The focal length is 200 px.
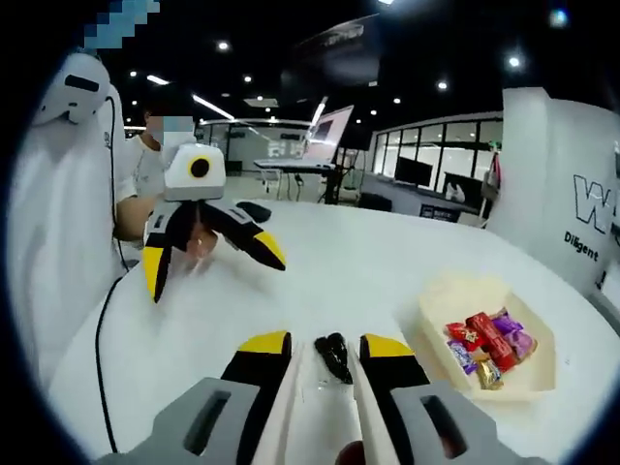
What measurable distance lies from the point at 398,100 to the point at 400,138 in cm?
118.6

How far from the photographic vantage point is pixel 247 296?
25.0cm

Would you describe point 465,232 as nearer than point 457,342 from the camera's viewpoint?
No

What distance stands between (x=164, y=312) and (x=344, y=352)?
216 millimetres

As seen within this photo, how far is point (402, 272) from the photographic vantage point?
34.4cm

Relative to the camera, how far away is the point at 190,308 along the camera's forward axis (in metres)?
0.21

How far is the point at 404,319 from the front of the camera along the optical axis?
0.22 m

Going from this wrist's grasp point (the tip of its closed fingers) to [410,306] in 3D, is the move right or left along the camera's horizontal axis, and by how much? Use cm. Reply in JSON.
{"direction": "right", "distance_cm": 10.4}

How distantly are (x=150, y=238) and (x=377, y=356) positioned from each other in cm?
20.0

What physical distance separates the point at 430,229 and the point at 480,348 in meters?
0.70

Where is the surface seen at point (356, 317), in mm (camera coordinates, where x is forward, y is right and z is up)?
(223, 39, -86)

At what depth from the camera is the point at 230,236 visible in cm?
20.7

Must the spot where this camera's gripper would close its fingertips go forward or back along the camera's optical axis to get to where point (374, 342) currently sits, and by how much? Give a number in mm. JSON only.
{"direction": "back", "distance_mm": 33}

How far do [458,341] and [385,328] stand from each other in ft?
0.28

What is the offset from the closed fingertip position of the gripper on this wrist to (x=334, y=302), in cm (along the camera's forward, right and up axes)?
(12.4, 0.5, -2.1)

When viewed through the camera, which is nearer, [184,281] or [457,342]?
[457,342]

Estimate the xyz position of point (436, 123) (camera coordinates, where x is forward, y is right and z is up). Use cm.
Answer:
(308.4, 225.1, 234.5)

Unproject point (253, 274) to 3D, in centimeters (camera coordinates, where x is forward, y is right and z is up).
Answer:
(31.7, -11.2, -5.2)

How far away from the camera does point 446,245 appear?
526 mm

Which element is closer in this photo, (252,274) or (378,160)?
(252,274)

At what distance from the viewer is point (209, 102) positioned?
2997 mm

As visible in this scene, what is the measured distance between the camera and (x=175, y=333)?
159 mm

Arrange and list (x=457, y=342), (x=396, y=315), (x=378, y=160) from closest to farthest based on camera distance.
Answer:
1. (x=457, y=342)
2. (x=396, y=315)
3. (x=378, y=160)

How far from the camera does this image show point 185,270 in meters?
0.30

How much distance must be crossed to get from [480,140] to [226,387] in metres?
3.00

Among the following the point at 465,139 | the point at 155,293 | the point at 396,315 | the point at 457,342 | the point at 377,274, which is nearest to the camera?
the point at 155,293

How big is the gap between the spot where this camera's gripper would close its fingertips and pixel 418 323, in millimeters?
118
